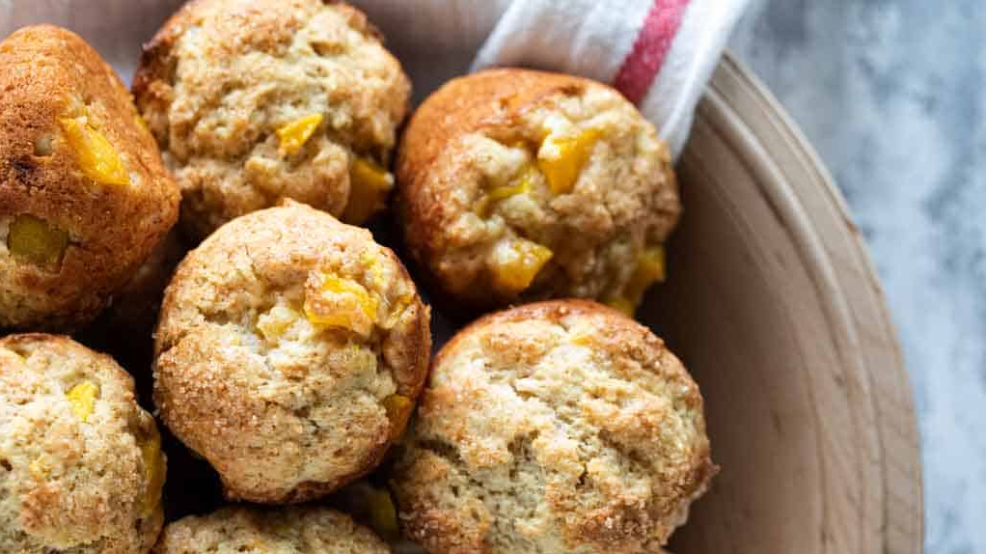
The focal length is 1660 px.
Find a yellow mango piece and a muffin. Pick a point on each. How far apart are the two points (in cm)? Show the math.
Yellow mango piece: pixel (152, 471), depth: about 35.4 cm
Muffin: pixel (551, 451), depth: about 35.7 cm
Gap across the image: about 8.5 cm
Depth gap = 35.7 - 35.4 = 0.3 cm
Straight-line distance = sqrt(gap across the image^2 + depth gap^2) = sqrt(8.5^2 + 0.3^2) = 8.5 cm
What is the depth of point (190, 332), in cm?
35.1
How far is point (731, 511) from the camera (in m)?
0.44
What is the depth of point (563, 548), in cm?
35.9
